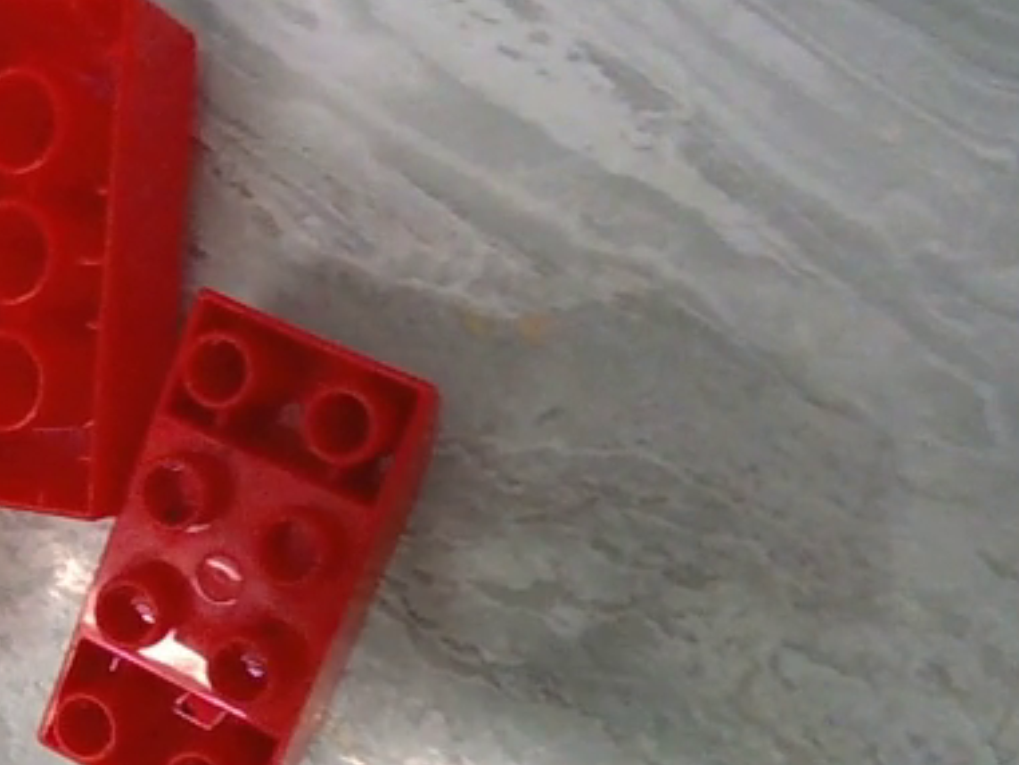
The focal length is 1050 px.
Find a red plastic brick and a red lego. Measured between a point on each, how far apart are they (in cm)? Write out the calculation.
Red plastic brick: pixel (44, 94), depth: about 12.8 cm
Red lego: pixel (287, 448), depth: about 12.7 cm
Offset across the image: about 5.3 cm
Depth offset = 12.8 - 12.7 = 0.1 cm
Total distance = sqrt(offset across the image^2 + depth offset^2) = sqrt(5.3^2 + 0.1^2) = 5.3 cm
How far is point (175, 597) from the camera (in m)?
0.128
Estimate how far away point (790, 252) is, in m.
0.127
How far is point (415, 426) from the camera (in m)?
0.124
